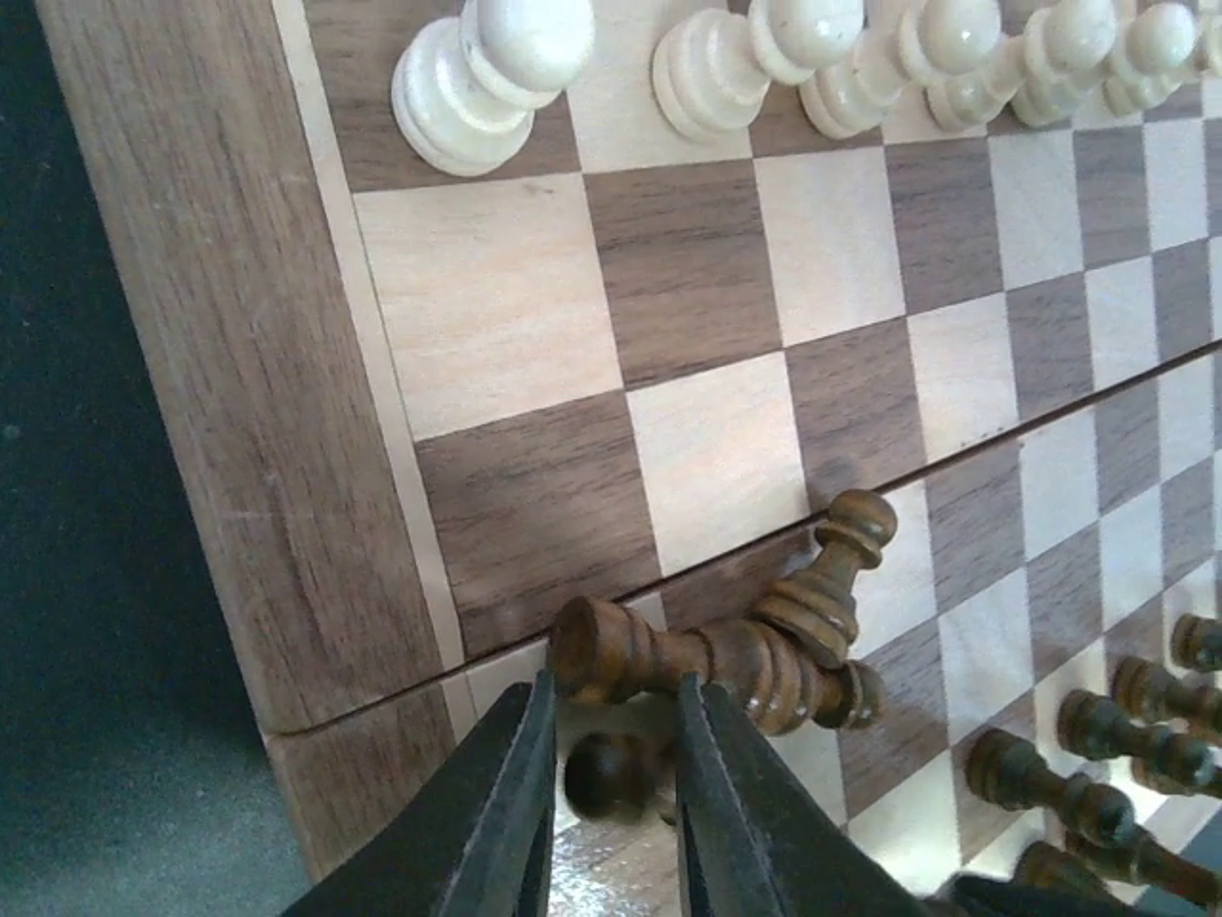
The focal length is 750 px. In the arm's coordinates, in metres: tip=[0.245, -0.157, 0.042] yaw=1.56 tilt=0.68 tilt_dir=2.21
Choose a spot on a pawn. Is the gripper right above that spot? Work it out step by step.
Pawn: pixel (478, 71)
Going straight down, the gripper lands at: (599, 710)
Offset right in the image ≈ -0.022 m
Offset up in the image ≈ 0.073 m
Image right, in the arm's axes = (cos(yaw), sin(yaw)) = (cos(1.56), sin(1.56)) = (0.011, 1.000)
Image up, in the arm's axes = (-sin(yaw), cos(yaw)) = (-1.000, 0.011)
Move = offset right × image right + offset up × image up = -0.022 × (0.011, 1.000) + 0.073 × (-1.000, 0.011) = (-0.073, -0.021) m
Goal = tip + move = (0.245, -0.157) + (-0.073, -0.021) = (0.172, -0.178) m
Length of the move = √((-0.073)² + (-0.021)²) = 0.076 m
Lined up (within 0.02 m)? 0.076 ≥ 0.02, so no
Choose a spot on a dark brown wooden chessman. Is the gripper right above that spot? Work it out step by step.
Dark brown wooden chessman: pixel (1012, 778)
Going straight down, the gripper lands at: (599, 710)
Offset right in the image ≈ 0.096 m
Offset up in the image ≈ -0.033 m
Image right, in the arm's axes = (cos(yaw), sin(yaw)) = (cos(1.56), sin(1.56)) = (0.011, 1.000)
Image up, in the arm's axes = (-sin(yaw), cos(yaw)) = (-1.000, 0.011)
Move = offset right × image right + offset up × image up = 0.096 × (0.011, 1.000) + (-0.033) × (-1.000, 0.011) = (0.034, 0.096) m
Goal = tip + move = (0.245, -0.157) + (0.034, 0.096) = (0.279, -0.061) m
Length of the move = √(0.034² + 0.096²) = 0.102 m
Lined up (within 0.02 m)? 0.102 ≥ 0.02, so no
